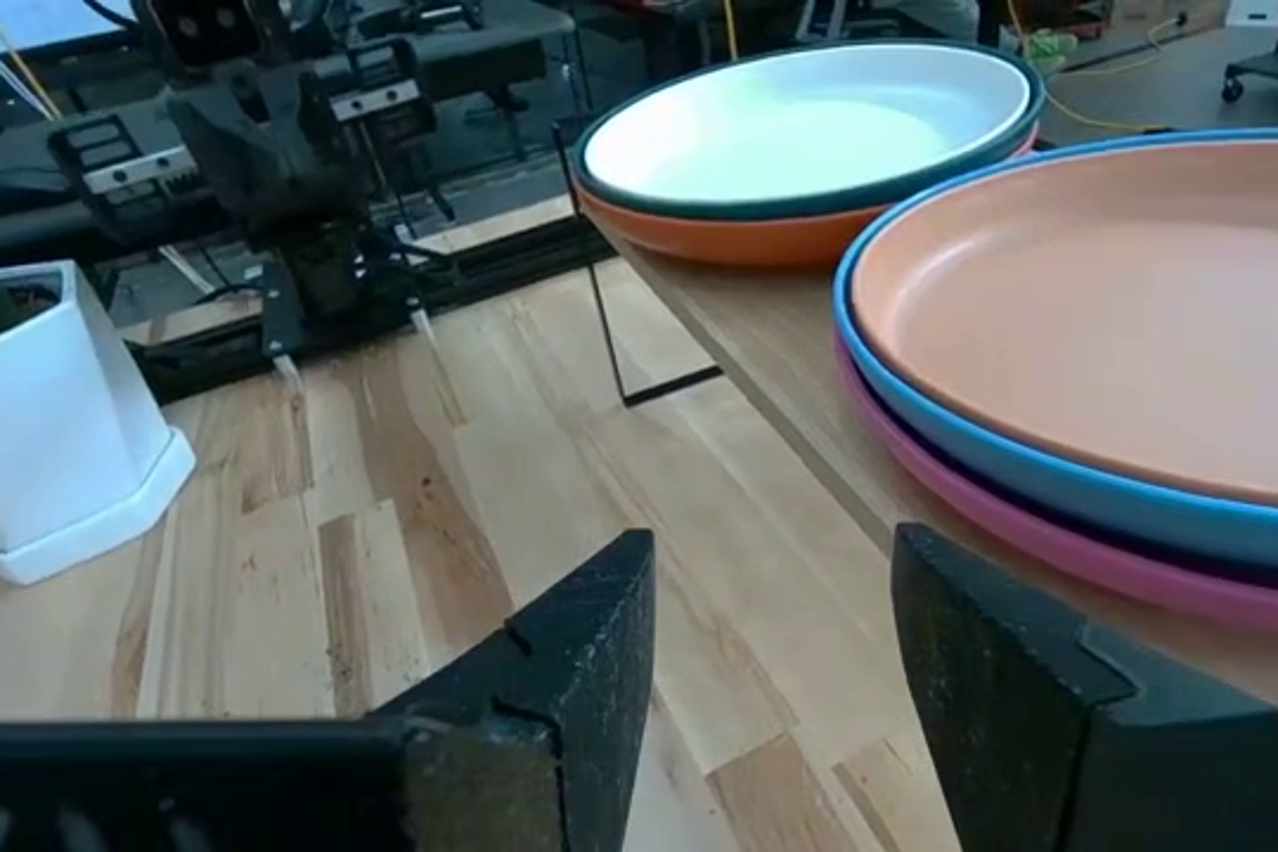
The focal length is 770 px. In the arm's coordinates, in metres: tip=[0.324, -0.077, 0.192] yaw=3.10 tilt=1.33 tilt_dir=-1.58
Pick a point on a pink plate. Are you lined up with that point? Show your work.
Pink plate: pixel (1260, 607)
Going straight down, the gripper lands: below the picture
Error right in the picture ≈ 0.078 m
Error up in the picture ≈ 0.008 m
Picture right, in the arm's axes = (cos(yaw), sin(yaw)) = (cos(3.10), sin(3.10)) = (-0.999, 0.042)
Picture up, in the arm's axes = (-sin(yaw), cos(yaw)) = (-0.042, -0.999)
Move = error right * picture right + error up * picture up = 0.078 * (-0.999, 0.042) + 0.008 * (-0.042, -0.999) = (-0.078, -0.005) m
Target = tip + move = (0.324, -0.077) + (-0.078, -0.005) = (0.246, -0.082) m
Distance to move = sqrt((-0.078)^2 + (-0.005)^2) = 0.078 m
Lined up (within 0.02 m)? 0.078 >= 0.02, so no
